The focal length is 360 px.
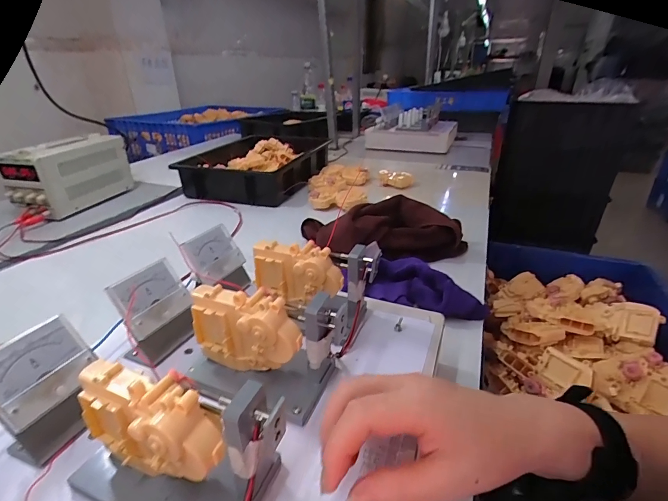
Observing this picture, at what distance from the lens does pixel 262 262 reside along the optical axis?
38.2 centimetres

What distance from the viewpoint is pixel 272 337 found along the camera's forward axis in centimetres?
27.8

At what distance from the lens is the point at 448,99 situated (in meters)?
2.131

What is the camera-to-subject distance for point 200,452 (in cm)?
19.8

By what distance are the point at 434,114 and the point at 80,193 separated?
1548mm

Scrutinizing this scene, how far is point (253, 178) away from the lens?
2.947ft

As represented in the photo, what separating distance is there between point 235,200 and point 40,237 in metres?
0.428

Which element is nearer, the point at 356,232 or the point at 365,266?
the point at 365,266

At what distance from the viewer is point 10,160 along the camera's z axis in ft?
2.594

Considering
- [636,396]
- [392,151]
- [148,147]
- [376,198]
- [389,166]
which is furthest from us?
[148,147]

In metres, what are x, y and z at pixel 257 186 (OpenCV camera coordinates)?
(-0.195, -0.163, 0.921)

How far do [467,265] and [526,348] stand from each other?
16.3 cm

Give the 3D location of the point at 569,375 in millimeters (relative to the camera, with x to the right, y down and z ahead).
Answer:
(313, 166, 492)

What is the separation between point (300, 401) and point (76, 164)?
89.6cm

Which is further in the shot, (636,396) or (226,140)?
(226,140)

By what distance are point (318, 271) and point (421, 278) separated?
0.223m

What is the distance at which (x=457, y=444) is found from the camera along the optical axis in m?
0.211

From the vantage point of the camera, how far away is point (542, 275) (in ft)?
2.807

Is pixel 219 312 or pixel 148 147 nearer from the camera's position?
pixel 219 312

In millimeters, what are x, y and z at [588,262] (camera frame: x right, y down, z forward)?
(573, 27, 835)

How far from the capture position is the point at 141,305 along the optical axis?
1.087 feet

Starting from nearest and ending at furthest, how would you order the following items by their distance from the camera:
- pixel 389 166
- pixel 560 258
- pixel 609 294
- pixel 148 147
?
pixel 609 294 → pixel 560 258 → pixel 389 166 → pixel 148 147

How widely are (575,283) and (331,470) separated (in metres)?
0.817
